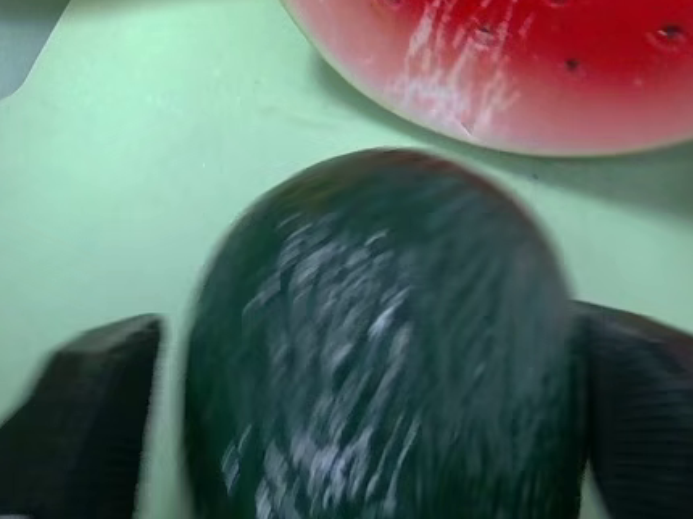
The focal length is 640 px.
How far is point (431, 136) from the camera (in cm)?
14.3
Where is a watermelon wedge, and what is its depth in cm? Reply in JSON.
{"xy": [534, 28], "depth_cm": 11.8}
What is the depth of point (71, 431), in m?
0.066
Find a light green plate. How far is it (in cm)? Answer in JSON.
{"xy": [174, 97], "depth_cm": 15.0}
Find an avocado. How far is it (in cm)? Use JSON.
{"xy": [382, 431], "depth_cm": 6.8}
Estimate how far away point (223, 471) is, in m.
0.071
